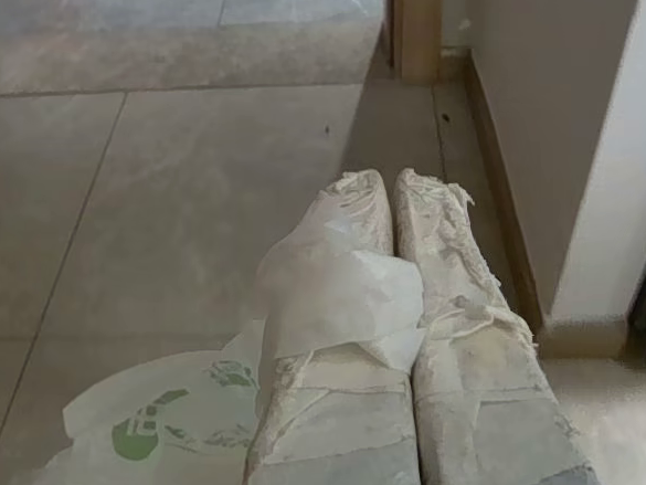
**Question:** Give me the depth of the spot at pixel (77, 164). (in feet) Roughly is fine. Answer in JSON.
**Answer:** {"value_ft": 4}

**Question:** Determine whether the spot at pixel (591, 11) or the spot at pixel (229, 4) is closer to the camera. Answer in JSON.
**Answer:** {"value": "spot at pixel (591, 11)"}

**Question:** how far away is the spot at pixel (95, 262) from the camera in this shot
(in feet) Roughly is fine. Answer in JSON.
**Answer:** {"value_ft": 4}

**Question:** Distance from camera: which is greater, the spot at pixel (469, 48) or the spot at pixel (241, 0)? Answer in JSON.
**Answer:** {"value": "spot at pixel (241, 0)"}

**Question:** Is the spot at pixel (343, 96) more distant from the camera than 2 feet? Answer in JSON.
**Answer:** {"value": true}

